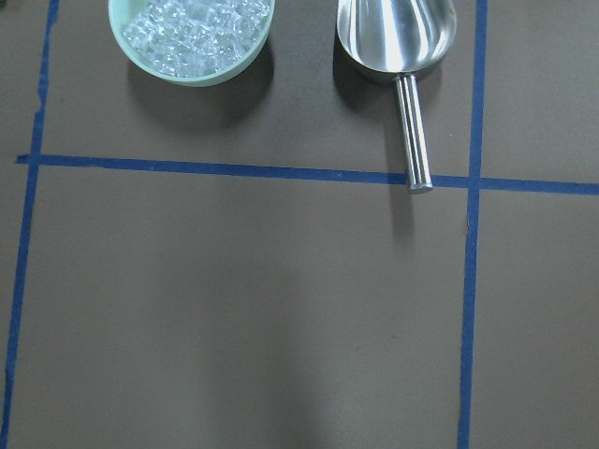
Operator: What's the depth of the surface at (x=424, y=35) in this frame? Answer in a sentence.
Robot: The estimated depth of the surface at (x=424, y=35) from the camera is 0.366m.
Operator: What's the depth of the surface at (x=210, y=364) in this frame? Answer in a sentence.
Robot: The estimated depth of the surface at (x=210, y=364) from the camera is 0.381m.
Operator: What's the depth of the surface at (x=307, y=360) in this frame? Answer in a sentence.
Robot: The estimated depth of the surface at (x=307, y=360) from the camera is 0.377m.
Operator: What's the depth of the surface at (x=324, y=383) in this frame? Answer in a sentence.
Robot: The estimated depth of the surface at (x=324, y=383) from the camera is 0.375m.
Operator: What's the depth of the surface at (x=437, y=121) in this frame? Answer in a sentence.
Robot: The estimated depth of the surface at (x=437, y=121) from the camera is 0.387m.
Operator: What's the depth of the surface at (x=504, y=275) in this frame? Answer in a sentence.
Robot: The estimated depth of the surface at (x=504, y=275) from the camera is 0.375m.
